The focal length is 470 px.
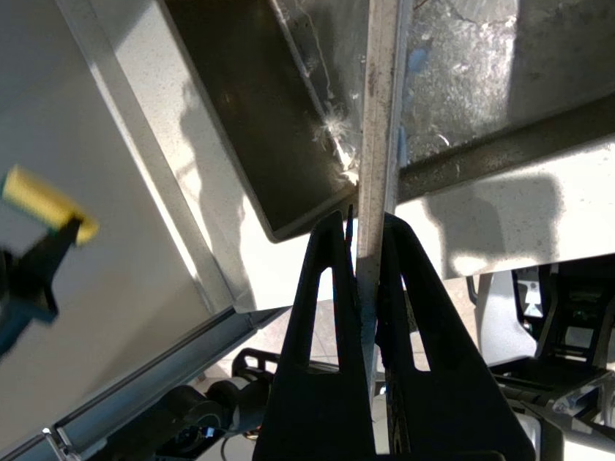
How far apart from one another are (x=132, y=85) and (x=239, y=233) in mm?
302

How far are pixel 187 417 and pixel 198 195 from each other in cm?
35.1

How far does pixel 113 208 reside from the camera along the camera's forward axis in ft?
2.574

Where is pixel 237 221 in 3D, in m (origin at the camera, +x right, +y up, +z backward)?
(-0.112, 0.014, -0.752)

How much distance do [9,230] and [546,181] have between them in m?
0.693

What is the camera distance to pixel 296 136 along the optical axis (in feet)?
2.778

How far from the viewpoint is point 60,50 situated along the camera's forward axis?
2.534 feet

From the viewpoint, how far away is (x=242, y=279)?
0.795 meters

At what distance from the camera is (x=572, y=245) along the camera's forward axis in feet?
1.461

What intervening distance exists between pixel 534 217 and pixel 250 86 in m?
0.515

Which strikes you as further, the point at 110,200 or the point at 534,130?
the point at 110,200

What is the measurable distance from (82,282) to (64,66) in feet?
1.162

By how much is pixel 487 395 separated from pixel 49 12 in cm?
90.9

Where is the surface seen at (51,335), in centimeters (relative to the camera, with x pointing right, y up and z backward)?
(-37.5, -15.4, -68.6)

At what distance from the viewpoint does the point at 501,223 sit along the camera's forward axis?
0.487 metres

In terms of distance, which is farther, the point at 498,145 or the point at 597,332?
the point at 597,332

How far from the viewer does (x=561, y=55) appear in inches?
22.26

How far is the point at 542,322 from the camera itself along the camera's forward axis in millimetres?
1198

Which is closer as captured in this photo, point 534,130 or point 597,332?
point 534,130

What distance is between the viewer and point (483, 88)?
0.648 metres

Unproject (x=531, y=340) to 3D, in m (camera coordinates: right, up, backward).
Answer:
(0.593, -0.292, -1.221)
